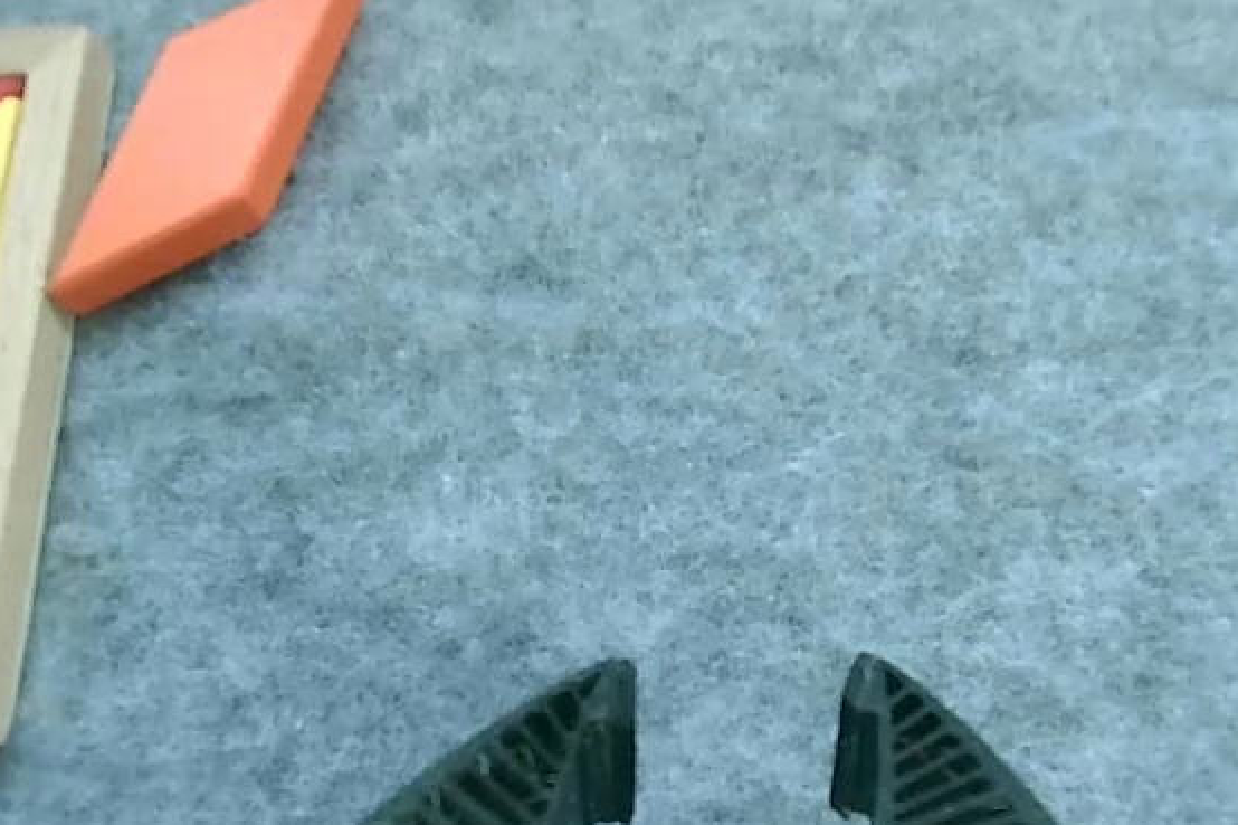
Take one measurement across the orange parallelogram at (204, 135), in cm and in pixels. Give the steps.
Real span: about 2.8 cm
Edge pixels: (137, 103), (288, 176)
Span in the image = sqrt((288 - 137)^2 + (176 - 103)^2) = 168 px
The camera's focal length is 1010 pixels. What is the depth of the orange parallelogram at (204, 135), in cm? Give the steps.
Depth = focal length * real span / span in the image = 1010 * 2.8 / 168 = 16.8 cm
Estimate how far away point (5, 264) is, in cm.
16.0
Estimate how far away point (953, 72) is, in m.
0.171
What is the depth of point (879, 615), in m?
0.148
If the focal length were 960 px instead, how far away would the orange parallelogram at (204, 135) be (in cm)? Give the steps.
Depth = focal length * real span / span in the image = 960 * 2.8 / 168 = 16.0 cm
